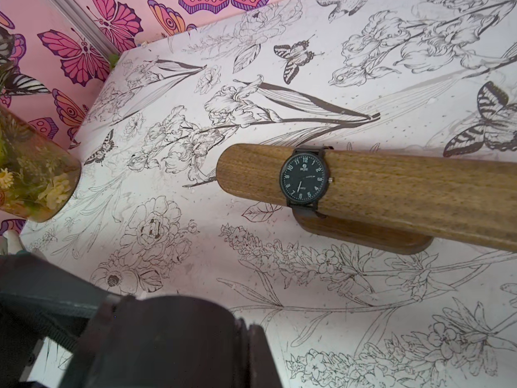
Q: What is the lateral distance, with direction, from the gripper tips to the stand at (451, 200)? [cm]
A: Should be 13.4 cm to the right.
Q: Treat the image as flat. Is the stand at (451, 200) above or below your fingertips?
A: In the image, the stand at (451, 200) is above the fingertips.
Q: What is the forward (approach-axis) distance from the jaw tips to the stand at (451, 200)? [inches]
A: Approximately 3.7 in.
